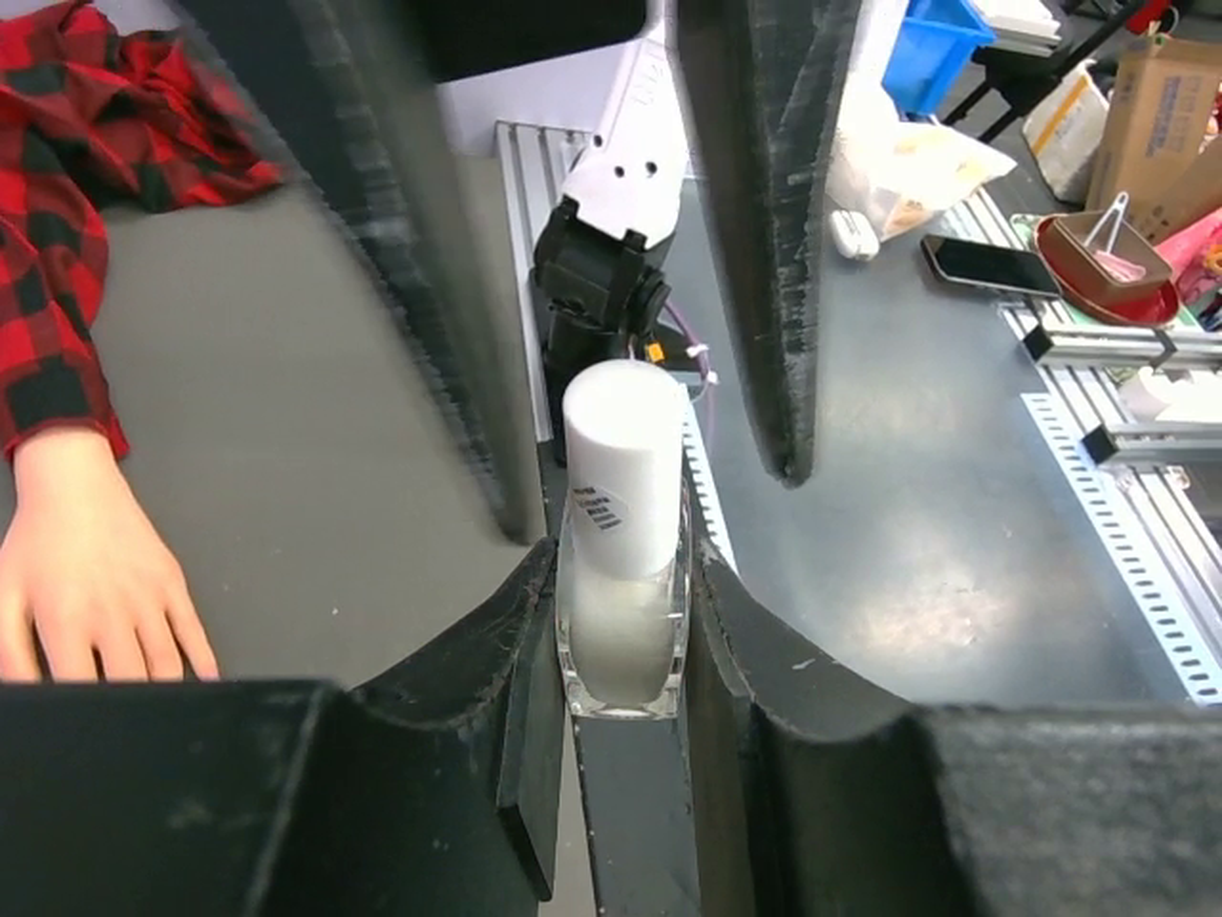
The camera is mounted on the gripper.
the red-and-black plaid sleeve distance from lens = 22 in
the white cap at <625, 402> camera depth = 4 in
distance the white cap at <625, 402> to the red-and-black plaid sleeve at <107, 115> = 26 in
